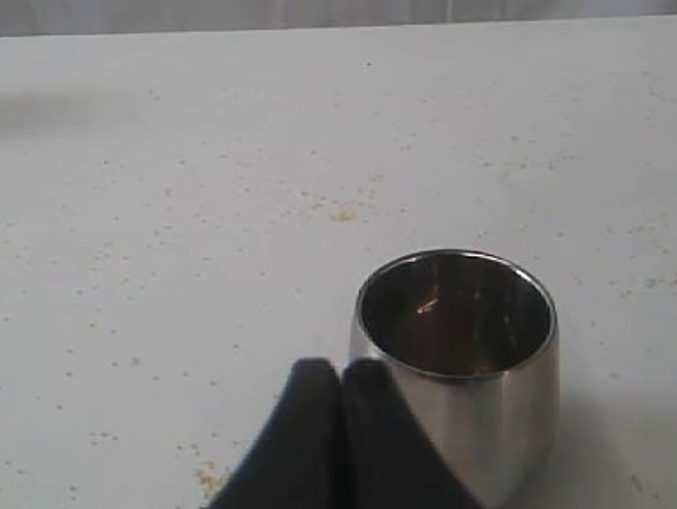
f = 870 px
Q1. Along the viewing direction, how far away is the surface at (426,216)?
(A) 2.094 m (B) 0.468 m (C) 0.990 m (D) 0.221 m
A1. B

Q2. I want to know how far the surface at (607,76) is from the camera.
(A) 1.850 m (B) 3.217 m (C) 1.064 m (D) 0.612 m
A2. D

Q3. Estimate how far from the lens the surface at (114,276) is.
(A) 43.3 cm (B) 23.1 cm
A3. A

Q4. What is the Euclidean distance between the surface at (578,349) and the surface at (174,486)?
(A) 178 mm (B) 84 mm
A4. A

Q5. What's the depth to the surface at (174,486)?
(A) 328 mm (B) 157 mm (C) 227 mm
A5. A

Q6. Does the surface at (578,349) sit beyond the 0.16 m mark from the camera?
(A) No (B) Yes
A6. B

